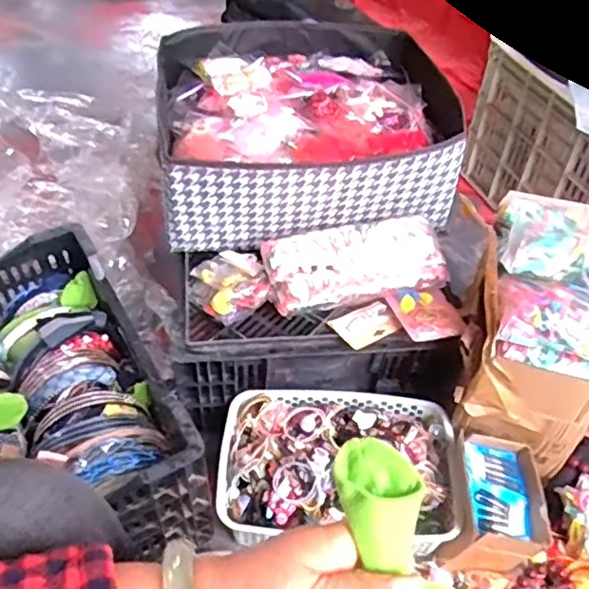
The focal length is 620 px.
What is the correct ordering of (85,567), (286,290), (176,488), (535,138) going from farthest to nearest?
(535,138), (286,290), (176,488), (85,567)

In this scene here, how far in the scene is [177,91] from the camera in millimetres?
914

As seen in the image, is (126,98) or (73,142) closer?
(73,142)

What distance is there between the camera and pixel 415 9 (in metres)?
1.82

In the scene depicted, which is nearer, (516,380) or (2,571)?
(2,571)

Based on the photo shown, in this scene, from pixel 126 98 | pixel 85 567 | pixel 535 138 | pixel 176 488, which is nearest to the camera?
pixel 85 567

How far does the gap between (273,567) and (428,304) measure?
585mm

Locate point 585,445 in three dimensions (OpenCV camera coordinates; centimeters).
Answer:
(41.1, 21.3, 87.6)

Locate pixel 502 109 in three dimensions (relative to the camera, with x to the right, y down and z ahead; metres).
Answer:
(0.393, -0.349, 1.173)

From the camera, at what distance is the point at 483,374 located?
2.361 feet

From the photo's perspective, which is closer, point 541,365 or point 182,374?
point 541,365

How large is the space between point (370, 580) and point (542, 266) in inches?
20.68

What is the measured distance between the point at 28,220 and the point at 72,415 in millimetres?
567

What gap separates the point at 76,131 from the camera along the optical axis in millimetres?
1187

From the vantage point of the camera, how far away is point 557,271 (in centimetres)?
71.7

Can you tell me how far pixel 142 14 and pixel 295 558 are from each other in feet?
6.11

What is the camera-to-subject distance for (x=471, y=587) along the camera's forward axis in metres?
0.76

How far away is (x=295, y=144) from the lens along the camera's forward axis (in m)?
0.82

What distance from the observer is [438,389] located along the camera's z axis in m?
0.83

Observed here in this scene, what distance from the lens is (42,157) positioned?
4.112ft

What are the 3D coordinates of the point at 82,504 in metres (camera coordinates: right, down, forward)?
(-0.128, 0.127, 0.374)

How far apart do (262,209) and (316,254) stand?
0.09m

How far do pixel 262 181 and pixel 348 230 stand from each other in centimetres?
13.7
